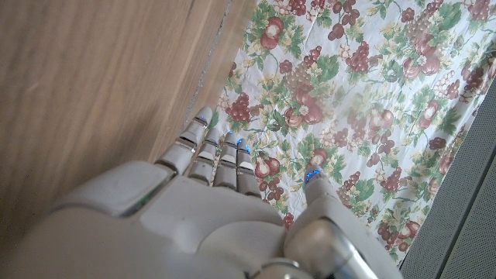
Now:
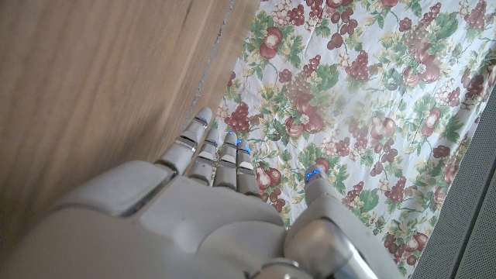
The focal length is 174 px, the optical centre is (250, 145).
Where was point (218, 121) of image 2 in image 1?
[219, 111]
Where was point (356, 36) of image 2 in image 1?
[358, 27]
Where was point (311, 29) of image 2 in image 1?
[312, 19]
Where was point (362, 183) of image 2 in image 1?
[358, 173]
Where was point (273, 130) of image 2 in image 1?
[273, 121]
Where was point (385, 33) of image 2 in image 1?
[387, 24]
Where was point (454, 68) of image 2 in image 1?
[455, 60]
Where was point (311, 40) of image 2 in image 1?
[312, 31]
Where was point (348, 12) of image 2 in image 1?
[350, 1]
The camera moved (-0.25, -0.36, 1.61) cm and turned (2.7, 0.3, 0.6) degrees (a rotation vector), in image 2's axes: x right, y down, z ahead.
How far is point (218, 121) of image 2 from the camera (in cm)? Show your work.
Same point in image 1: (219, 111)
Lens distortion: small
Corrected for the turn = (219, 111) rotated by (-2.7, -0.3, -0.6) degrees = (218, 120)
Parallax in y = 120 − 121 = -1 px, too small to triangulate
Depth ≈ 55.4 cm
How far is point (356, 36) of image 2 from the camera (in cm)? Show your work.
Same point in image 1: (358, 27)
Lens distortion: small, but non-square pixels can throw off triangulation
Depth ≈ 55.9 cm
